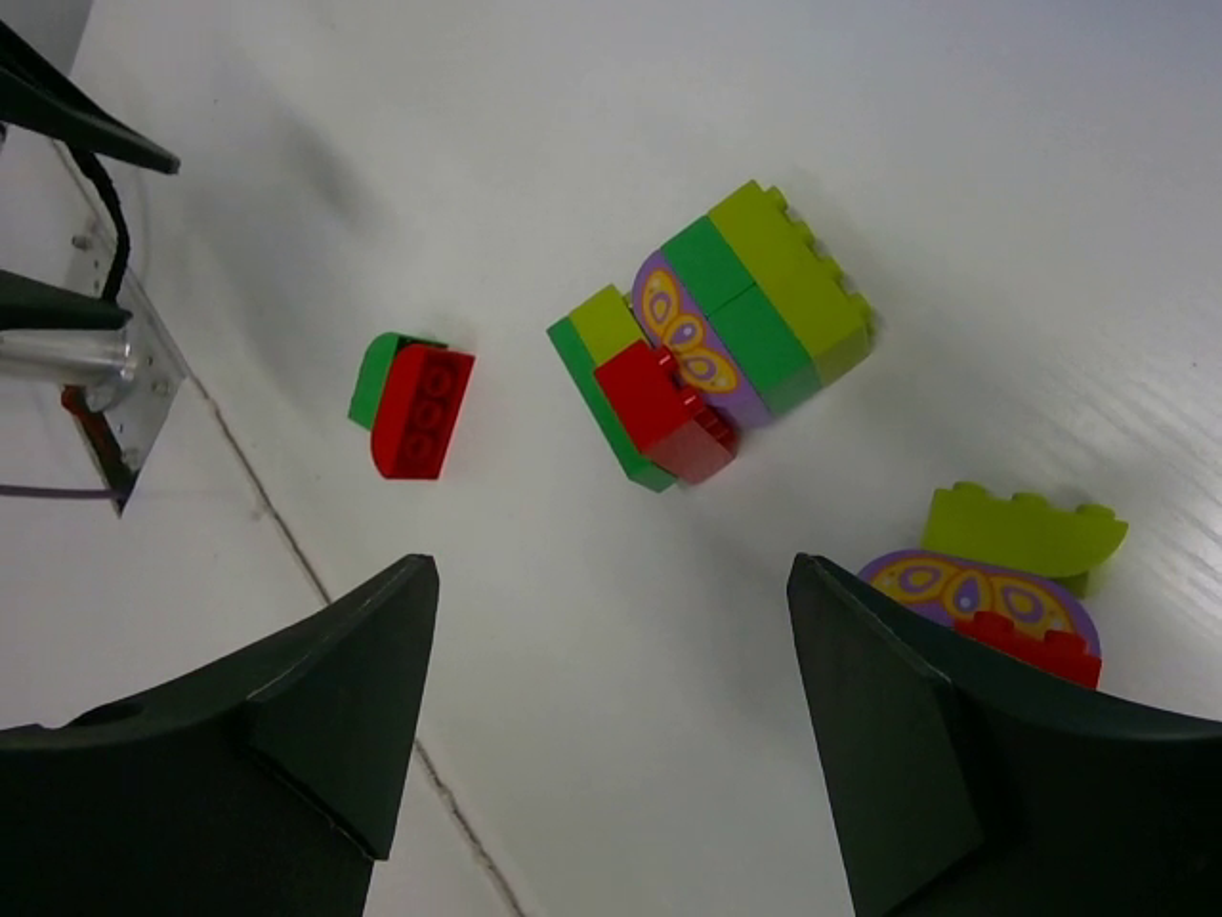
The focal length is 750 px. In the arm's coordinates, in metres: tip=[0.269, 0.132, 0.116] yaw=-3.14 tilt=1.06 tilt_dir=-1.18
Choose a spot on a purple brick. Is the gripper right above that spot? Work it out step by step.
Purple brick: pixel (673, 319)
Going straight down, the gripper lands at: (823, 556)
Error right in the picture ≈ -0.034 m
Error up in the picture ≈ 0.077 m
Picture right, in the arm's axes = (cos(yaw), sin(yaw)) = (cos(-3.14), sin(-3.14)) = (-1.000, -0.002)
Picture up, in the arm's axes = (-sin(yaw), cos(yaw)) = (0.002, -1.000)
Move = error right × picture right + error up × picture up = -0.034 × (-1.000, -0.002) + 0.077 × (0.002, -1.000) = (0.034, -0.077) m
Target = tip + move = (0.269, 0.132) + (0.034, -0.077) = (0.303, 0.055) m
Length of the move = √(0.034² + (-0.077)²) = 0.084 m
Lined up (within 0.02 m)? 0.084 ≥ 0.02, so no
